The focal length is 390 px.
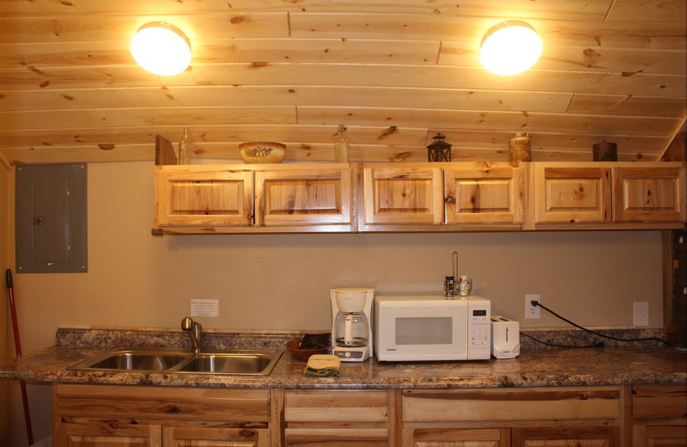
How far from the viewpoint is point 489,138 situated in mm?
2150

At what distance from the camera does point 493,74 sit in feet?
5.97

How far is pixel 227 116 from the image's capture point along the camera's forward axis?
80.0 inches

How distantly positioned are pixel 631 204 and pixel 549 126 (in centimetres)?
56

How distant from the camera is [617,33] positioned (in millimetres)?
1657

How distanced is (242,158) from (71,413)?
1413mm

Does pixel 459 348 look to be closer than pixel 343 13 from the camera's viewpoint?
No

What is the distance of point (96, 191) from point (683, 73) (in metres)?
3.13

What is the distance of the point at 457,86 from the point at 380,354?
52.5 inches

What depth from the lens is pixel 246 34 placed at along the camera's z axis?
1.66 meters

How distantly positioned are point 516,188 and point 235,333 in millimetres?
1727

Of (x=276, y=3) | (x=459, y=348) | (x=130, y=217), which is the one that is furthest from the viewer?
(x=130, y=217)

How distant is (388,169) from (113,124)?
58.0 inches

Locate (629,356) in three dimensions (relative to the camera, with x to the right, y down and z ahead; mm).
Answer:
(1495, 695, 2057)

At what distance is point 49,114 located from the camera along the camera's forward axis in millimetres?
2037

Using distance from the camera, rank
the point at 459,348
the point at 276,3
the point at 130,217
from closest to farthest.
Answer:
the point at 276,3, the point at 459,348, the point at 130,217

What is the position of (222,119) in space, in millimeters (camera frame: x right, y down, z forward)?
(-629, -544, 2047)

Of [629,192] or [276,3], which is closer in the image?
[276,3]

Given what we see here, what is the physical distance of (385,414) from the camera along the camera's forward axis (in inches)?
67.0

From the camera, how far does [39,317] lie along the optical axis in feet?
7.69

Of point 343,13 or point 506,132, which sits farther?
point 506,132

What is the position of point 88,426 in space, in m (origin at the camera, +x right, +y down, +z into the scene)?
(-1.14, 0.91, 1.75)

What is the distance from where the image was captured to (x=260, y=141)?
81.9 inches
